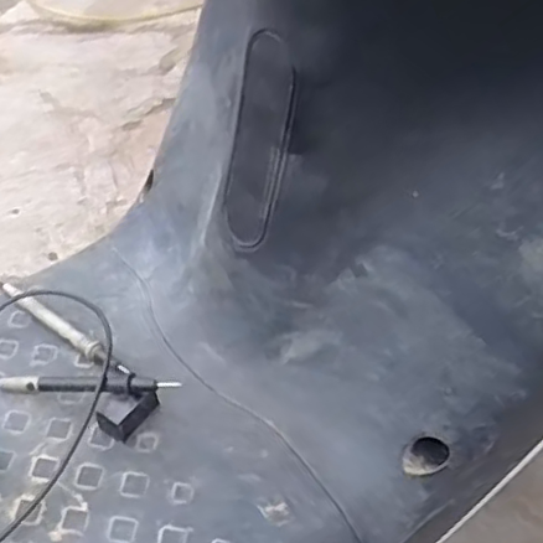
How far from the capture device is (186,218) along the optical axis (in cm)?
53.6

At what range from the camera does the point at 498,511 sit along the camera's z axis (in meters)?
0.79

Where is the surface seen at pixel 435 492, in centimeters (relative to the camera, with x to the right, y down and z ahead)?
(9.0, 12.3, 42.7)

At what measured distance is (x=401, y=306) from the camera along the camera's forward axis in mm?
418

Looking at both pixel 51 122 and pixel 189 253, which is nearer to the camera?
pixel 189 253

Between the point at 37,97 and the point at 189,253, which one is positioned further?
the point at 37,97

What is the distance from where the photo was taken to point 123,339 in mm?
502

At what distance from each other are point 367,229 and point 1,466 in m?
0.25

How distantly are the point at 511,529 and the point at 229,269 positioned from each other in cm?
47.9

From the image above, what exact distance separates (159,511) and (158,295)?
6.32 inches

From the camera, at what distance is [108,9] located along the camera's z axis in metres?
1.51

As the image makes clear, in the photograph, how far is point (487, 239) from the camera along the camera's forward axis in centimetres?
38.4

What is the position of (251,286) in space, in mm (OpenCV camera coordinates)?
(-13, 10, 454)

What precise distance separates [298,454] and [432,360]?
0.10m

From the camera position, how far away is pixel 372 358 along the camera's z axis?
43.3 centimetres

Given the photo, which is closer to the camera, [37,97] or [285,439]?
[285,439]

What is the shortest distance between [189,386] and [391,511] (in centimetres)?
13.8

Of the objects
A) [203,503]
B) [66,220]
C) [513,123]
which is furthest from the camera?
[66,220]

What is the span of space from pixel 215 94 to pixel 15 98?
0.87m

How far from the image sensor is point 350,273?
42.8cm

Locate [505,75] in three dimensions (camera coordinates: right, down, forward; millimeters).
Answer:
(98, -83, 347)

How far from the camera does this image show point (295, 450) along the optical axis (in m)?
0.44

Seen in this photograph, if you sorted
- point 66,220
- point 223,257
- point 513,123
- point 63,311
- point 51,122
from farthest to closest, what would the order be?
point 51,122
point 66,220
point 63,311
point 223,257
point 513,123
